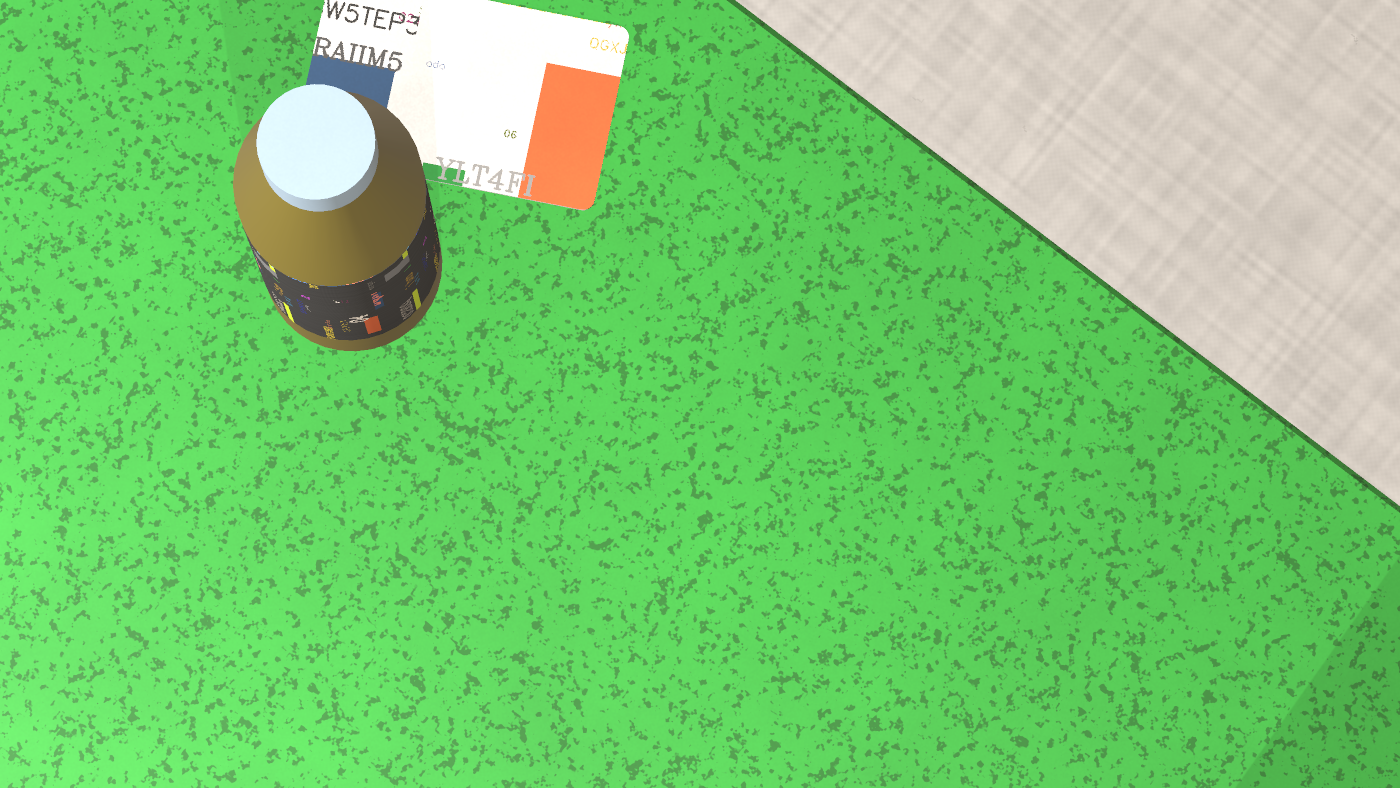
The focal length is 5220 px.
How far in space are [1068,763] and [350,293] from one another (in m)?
0.236

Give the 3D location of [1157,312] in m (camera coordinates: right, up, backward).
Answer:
(0.187, 0.033, -2.127)

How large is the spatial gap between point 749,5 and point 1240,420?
742 mm

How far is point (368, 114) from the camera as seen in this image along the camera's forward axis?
1344 mm

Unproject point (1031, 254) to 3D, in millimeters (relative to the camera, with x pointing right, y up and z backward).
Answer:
(92, 39, -1452)

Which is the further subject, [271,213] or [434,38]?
[434,38]

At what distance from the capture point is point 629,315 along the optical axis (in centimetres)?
144.9

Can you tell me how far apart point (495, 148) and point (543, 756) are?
17.1 cm

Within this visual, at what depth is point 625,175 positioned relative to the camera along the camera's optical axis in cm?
145.7

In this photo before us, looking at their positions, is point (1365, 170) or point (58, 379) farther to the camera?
point (1365, 170)

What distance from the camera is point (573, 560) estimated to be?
4.708 feet

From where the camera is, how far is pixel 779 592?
1.433m

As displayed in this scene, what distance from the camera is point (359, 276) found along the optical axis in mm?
1361

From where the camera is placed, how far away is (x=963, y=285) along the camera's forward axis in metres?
1.450

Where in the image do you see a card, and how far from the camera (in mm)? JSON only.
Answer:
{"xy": [483, 89], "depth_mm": 1461}

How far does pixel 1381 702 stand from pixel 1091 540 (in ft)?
0.297

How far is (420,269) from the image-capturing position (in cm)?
140.2
